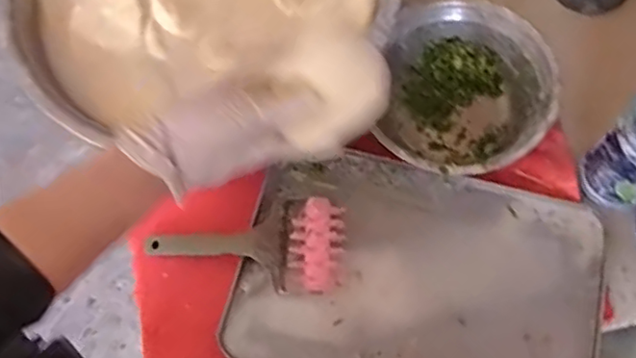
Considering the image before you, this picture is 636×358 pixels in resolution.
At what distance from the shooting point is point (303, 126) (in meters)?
0.458

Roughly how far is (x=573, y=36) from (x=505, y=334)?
36.2 cm

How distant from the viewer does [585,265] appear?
57.6 centimetres

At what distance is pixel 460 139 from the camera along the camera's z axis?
63.1cm

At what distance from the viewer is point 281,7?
0.597 m

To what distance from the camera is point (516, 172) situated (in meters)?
0.609

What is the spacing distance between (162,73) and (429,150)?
0.924ft

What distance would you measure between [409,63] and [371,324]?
28.4cm

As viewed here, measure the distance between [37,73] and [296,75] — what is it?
0.976 feet

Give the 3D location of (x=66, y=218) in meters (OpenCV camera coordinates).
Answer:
(-0.163, 0.027, 0.397)

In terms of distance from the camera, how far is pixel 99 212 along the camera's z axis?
1.328 ft

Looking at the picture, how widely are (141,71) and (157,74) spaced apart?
16 mm

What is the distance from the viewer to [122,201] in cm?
41.0

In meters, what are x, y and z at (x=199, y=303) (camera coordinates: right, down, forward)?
(-0.118, 0.125, 0.598)

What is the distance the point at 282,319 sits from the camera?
22.80 inches

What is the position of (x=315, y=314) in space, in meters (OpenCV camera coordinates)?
(-0.002, 0.132, 0.579)

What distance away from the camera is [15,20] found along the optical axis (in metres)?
0.599
